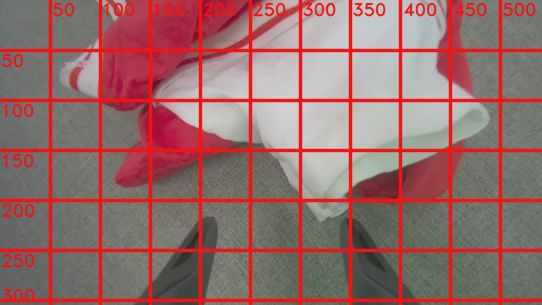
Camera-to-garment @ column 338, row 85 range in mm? 101 mm
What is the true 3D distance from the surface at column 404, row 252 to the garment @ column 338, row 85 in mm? 96 mm
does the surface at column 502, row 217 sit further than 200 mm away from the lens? No
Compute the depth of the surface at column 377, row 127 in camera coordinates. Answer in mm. 90 mm
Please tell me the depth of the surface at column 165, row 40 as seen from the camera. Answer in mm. 130 mm
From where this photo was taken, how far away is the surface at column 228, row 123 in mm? 134 mm
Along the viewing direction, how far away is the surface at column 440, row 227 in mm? 151 mm
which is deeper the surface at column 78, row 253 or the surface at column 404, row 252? The surface at column 78, row 253
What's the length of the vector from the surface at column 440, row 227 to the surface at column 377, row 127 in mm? 92 mm
